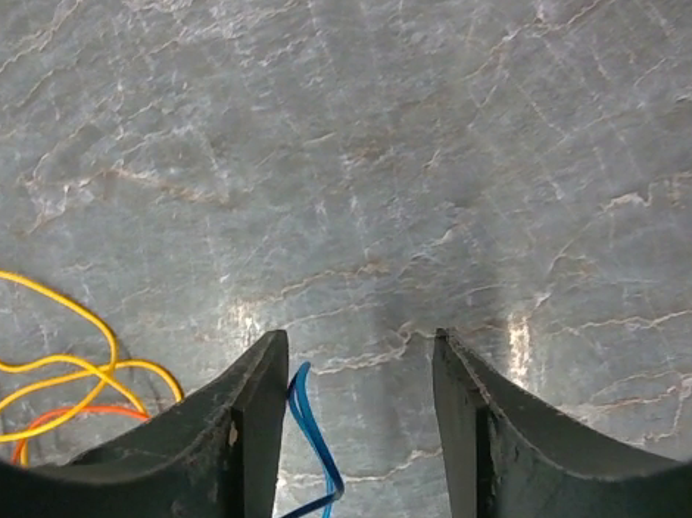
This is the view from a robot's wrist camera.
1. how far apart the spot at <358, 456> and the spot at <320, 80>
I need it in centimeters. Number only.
13.4
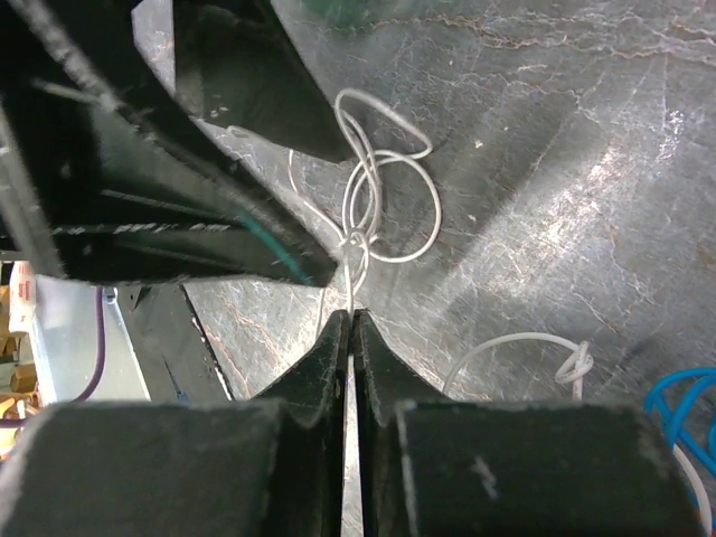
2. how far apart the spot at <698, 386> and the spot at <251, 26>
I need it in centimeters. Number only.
17.4
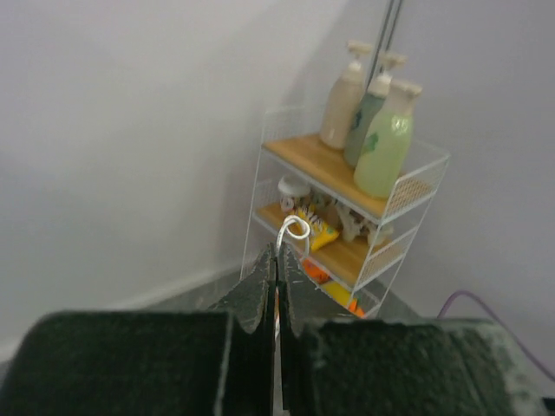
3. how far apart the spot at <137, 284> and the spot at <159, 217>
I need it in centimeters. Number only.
18.7
